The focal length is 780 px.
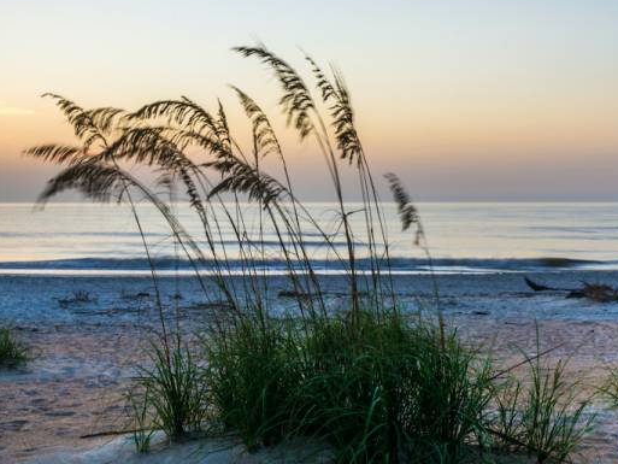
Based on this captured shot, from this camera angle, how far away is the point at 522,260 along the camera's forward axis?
36.7 m

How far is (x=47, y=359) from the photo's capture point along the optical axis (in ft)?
33.5

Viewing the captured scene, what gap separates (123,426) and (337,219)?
8.63ft

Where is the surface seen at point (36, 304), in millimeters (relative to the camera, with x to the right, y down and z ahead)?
(-6146, 1627, 18086)

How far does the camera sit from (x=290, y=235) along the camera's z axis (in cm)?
522

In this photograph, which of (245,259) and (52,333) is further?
(52,333)

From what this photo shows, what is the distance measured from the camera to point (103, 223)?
6961 centimetres

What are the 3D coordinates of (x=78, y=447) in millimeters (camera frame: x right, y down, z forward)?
(-1622, 1523, 5671)

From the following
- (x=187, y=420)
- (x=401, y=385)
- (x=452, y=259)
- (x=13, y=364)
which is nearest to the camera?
(x=401, y=385)

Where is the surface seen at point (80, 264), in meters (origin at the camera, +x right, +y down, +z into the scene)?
(-9.99, 1.41, 34.79)

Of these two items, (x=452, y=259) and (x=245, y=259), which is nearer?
(x=245, y=259)

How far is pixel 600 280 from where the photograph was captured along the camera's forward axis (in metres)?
26.5

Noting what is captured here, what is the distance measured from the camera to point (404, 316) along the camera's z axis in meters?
4.87

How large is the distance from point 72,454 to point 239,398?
1410 mm

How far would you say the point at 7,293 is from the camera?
20630 mm

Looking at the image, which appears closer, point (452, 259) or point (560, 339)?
point (560, 339)

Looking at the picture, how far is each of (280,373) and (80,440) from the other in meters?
2.15

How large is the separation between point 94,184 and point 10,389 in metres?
4.03

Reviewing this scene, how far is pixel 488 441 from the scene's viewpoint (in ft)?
15.0

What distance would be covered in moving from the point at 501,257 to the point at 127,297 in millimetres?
23533

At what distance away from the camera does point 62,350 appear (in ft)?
36.7

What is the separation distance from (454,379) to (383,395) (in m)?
0.42

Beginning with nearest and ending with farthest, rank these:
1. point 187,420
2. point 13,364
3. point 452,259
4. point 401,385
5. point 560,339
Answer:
1. point 401,385
2. point 187,420
3. point 13,364
4. point 560,339
5. point 452,259
